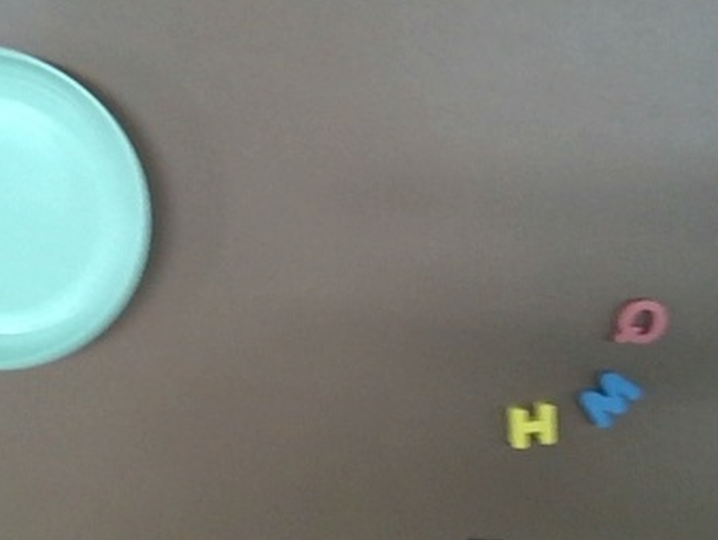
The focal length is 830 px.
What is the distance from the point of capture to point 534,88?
54.7 cm

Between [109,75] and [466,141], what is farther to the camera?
[466,141]

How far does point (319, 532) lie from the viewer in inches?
23.77

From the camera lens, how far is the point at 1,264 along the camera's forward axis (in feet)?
1.67

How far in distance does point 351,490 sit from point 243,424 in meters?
0.10

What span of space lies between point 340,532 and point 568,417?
18.6 cm

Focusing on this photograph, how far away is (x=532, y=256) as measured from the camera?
578mm

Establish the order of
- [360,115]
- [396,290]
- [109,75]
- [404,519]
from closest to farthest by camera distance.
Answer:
[109,75] → [360,115] → [396,290] → [404,519]

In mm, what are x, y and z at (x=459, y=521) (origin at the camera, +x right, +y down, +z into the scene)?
(74, 187, 622)

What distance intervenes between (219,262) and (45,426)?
0.17m

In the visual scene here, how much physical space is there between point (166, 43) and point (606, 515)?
46.8 centimetres

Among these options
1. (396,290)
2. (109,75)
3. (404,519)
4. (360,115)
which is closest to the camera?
(109,75)

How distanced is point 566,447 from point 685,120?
245 mm

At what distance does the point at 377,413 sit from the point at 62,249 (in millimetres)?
244

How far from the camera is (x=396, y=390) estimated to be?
23.06 inches

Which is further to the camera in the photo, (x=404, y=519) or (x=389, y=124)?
(x=404, y=519)

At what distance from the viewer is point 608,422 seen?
0.62 m

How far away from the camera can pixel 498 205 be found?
1.849 feet

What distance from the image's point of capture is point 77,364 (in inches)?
21.25

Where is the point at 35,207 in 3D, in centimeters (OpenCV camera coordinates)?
(-20.6, -4.0, 50.4)

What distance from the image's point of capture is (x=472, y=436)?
60.6cm

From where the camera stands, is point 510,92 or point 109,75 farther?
point 510,92

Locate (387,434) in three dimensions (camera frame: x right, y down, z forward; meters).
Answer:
(0.019, 0.118, 0.593)
